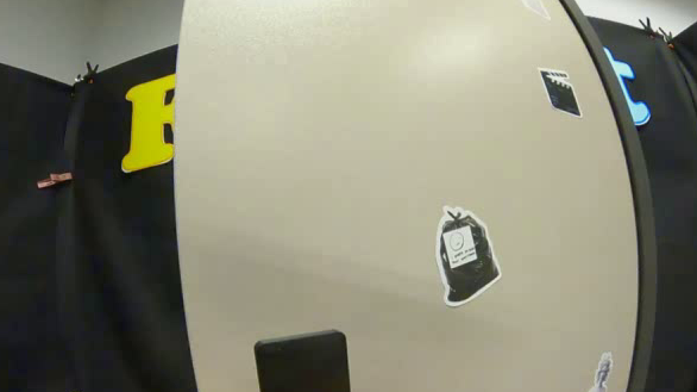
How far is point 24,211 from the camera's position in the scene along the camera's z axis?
709mm

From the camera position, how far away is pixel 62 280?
0.76 m

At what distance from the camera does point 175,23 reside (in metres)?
0.98

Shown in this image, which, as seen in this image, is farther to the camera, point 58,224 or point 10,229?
point 58,224

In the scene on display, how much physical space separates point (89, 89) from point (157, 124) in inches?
13.32

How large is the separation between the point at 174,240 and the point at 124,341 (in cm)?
31.3

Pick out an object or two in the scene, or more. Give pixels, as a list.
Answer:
- dark sticker [466,255]
- pale shoe cabinet door [384,192]

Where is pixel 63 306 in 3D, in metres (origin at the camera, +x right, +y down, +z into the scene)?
(-0.705, 0.271, 0.740)

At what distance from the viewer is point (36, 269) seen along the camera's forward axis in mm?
701

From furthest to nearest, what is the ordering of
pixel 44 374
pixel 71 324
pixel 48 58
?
pixel 48 58 → pixel 71 324 → pixel 44 374

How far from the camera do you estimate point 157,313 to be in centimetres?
76.3

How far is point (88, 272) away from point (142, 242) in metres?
0.19

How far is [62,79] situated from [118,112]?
32.3cm

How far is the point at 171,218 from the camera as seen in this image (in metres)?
0.81

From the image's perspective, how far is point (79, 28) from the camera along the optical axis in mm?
1014

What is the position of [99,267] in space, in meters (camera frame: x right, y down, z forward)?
(-0.606, 0.169, 0.798)

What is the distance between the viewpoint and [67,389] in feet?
2.16

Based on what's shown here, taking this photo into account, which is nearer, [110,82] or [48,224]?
[48,224]
